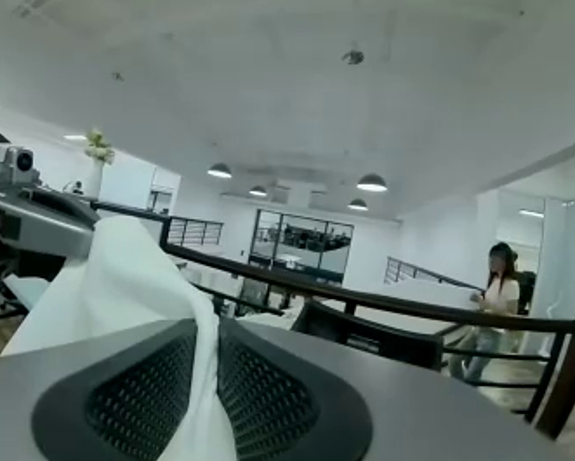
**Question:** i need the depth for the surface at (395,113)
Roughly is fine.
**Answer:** 4.3 meters

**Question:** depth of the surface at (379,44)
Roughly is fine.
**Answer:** 2.7 meters

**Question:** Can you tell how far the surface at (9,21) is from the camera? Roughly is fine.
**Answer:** 1.6 meters

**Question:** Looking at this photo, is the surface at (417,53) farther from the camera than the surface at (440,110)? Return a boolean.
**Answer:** false

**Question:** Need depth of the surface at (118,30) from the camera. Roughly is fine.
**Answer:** 2.5 meters

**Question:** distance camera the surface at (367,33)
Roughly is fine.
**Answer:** 2.6 meters

